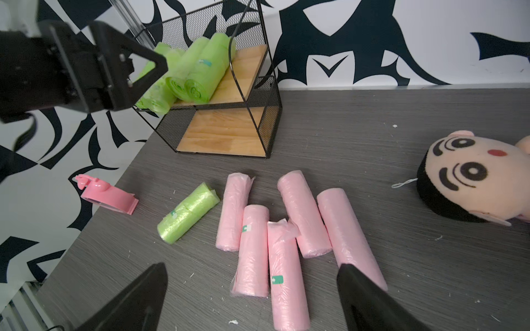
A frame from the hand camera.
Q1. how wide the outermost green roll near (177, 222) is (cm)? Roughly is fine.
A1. I'd say 5 cm.

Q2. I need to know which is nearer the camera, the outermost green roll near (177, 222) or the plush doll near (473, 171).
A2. The plush doll.

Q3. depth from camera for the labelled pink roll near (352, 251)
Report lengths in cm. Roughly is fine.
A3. The camera is 26 cm from the labelled pink roll near (352, 251).

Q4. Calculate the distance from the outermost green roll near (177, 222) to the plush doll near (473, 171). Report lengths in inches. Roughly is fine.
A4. Close to 18 in.

